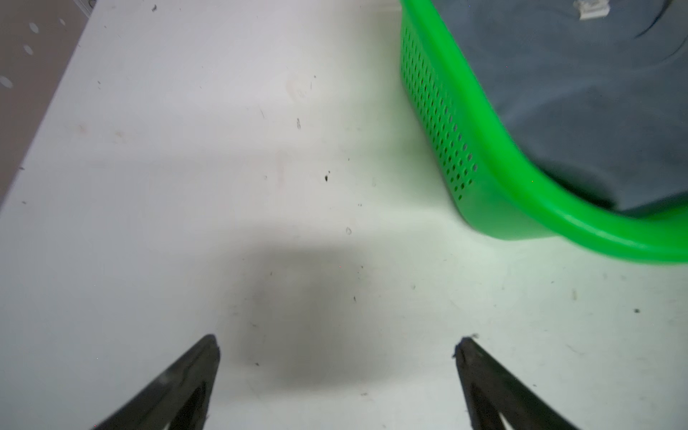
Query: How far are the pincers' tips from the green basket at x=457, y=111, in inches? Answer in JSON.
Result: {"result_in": 5}
